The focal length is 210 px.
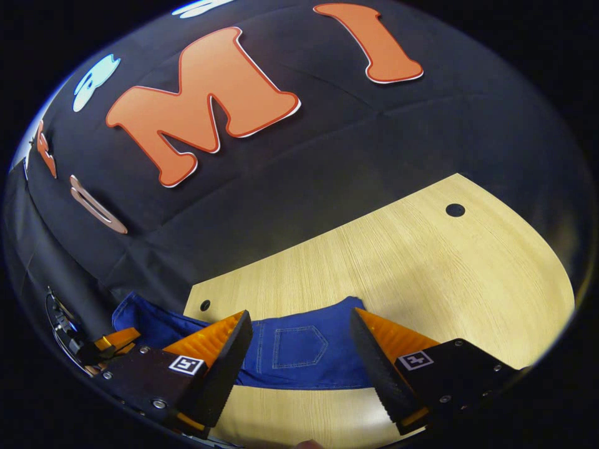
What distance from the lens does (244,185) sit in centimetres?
45.4

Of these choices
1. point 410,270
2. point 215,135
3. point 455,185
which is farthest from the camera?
point 455,185

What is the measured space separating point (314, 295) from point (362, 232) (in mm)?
256

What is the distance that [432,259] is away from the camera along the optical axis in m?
0.385

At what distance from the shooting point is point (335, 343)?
32.6cm

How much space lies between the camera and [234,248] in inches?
24.48

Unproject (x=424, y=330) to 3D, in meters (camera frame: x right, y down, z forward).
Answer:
(0.232, 0.218, 0.264)

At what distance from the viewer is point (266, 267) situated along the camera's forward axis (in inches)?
26.09

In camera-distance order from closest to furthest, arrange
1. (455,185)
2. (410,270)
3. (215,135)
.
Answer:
(215,135) < (410,270) < (455,185)

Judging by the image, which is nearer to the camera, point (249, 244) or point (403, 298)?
point (403, 298)

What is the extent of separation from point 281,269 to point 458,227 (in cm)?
54.8

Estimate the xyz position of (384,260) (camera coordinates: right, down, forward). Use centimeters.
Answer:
(21.3, 10.0, 45.9)

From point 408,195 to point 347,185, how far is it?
0.243 m

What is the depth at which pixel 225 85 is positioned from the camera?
10.78 inches

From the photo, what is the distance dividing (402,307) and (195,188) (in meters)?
0.554

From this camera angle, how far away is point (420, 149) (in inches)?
17.28

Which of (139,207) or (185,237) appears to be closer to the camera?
(139,207)

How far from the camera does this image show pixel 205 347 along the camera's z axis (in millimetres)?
84

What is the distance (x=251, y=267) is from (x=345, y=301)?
413 mm

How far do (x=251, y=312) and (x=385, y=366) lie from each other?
544mm

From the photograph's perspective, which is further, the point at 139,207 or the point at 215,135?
the point at 139,207

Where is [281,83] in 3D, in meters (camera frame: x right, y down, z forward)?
(-0.032, -0.307, 0.292)

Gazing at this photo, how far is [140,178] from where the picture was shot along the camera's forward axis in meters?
0.378
